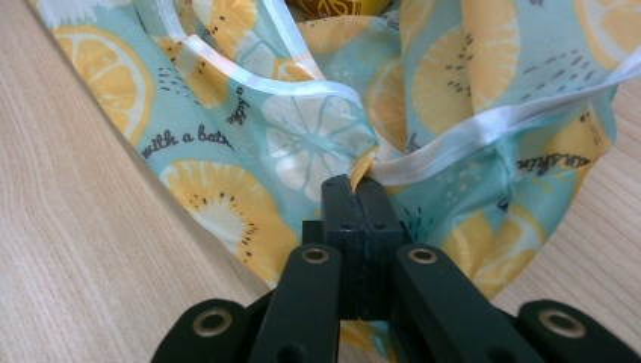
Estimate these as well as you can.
Q: distance between pixel (381, 312) and pixel (567, 179)? Answer in centimeters. Return JSON.
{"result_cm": 6.6}
Does pixel (229, 40) lie beyond 5.7 cm of the camera? Return JSON.
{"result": true}
Judging by depth only, is pixel (567, 179) nearer to the viewer than pixel (153, 100)? Return JSON.
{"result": true}
